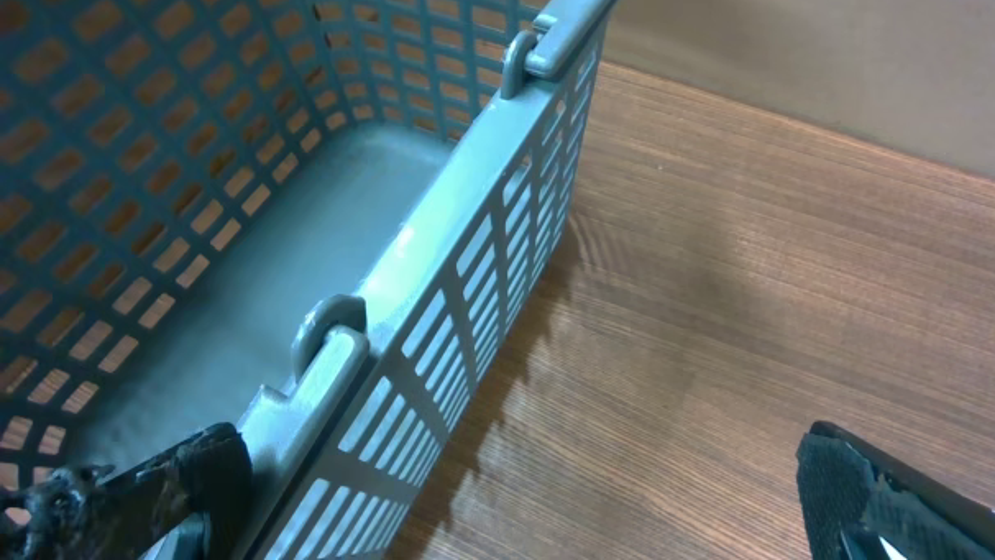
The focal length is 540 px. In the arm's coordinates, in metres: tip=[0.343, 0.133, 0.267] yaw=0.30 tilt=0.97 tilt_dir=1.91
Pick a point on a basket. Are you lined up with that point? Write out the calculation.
Basket: at (289, 133)
Where the gripper would land if lowered vertically: (550, 533)
Error right in the image ≈ -0.212 m
Error up in the image ≈ 0.295 m
Image right, in the arm's axes = (cos(yaw), sin(yaw)) = (cos(0.30), sin(0.30)) = (0.955, 0.296)
Image up, in the arm's axes = (-sin(yaw), cos(yaw)) = (-0.296, 0.955)
Move = error right · image right + error up · image up = -0.212 · (0.955, 0.296) + 0.295 · (-0.296, 0.955) = (-0.290, 0.219) m
Target = tip + move = (0.343, 0.133) + (-0.290, 0.219) = (0.053, 0.352) m
Length of the move = √((-0.290)² + 0.219²) = 0.363 m
Lined up (within 0.02 m)? 0.363 ≥ 0.02, so no
